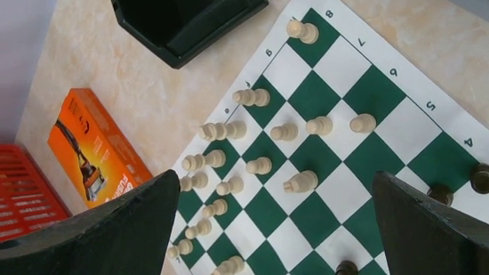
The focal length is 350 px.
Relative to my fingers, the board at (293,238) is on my right.
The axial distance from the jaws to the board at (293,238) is 0.048m.
